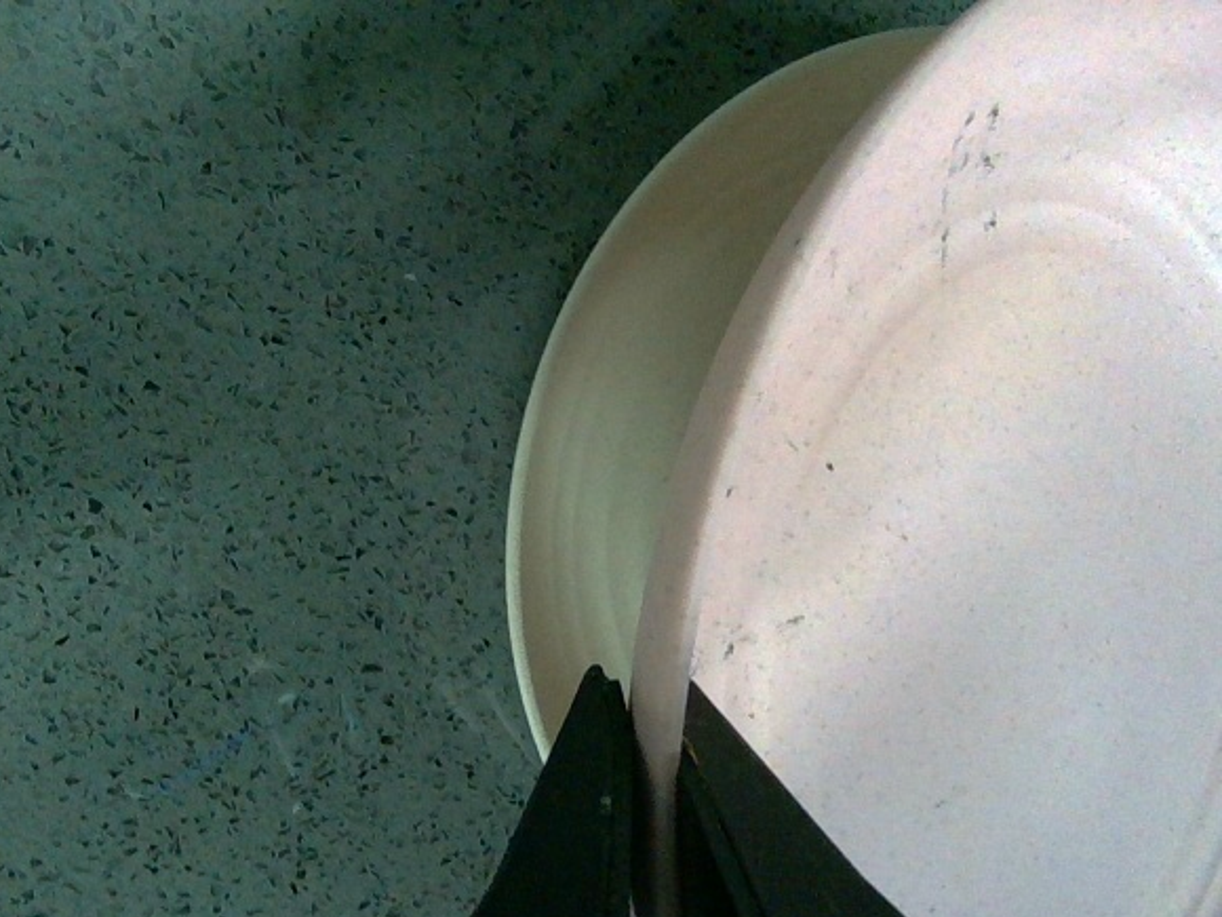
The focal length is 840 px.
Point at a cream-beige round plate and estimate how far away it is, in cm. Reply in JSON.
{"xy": [582, 443], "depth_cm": 16.4}
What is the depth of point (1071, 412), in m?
0.138
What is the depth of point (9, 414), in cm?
15.8
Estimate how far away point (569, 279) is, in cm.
18.9
